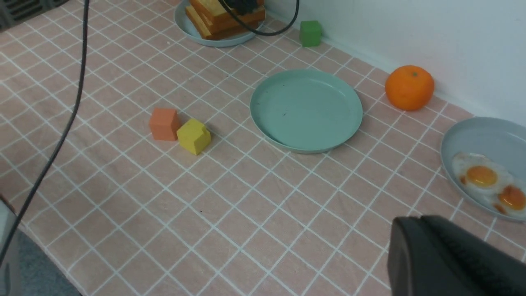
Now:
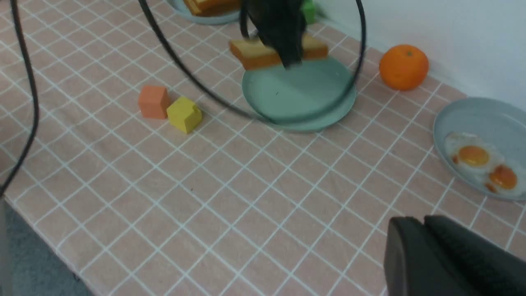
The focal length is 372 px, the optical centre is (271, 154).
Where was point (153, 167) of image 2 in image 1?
[163, 188]
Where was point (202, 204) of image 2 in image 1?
[211, 226]
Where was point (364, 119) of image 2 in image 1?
[371, 140]
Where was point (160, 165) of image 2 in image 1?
[169, 187]
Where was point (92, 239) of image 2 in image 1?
[103, 261]
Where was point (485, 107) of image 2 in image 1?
[492, 127]
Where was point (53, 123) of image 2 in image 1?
[66, 146]
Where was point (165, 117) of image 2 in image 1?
[175, 139]
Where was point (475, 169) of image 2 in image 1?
[483, 190]
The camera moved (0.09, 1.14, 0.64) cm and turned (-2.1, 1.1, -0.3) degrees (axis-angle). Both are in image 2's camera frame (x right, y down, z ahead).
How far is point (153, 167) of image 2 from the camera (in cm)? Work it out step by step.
In image 1: (163, 188)
Lens distortion: small
Corrected for the turn = (163, 188) rotated by (2.1, -1.1, 0.3) degrees = (155, 174)
Disparity in y = 174 − 167 = 7 px, too small to triangulate
Depth by eye ≈ 53.3 cm
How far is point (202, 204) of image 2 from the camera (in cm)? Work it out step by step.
In image 1: (211, 226)
Lens distortion: small
Corrected for the turn = (211, 226) rotated by (2.1, -1.1, 0.3) degrees = (204, 212)
Disparity in y = 212 − 204 = 8 px, too small to triangulate
Depth by eye ≈ 50.0 cm
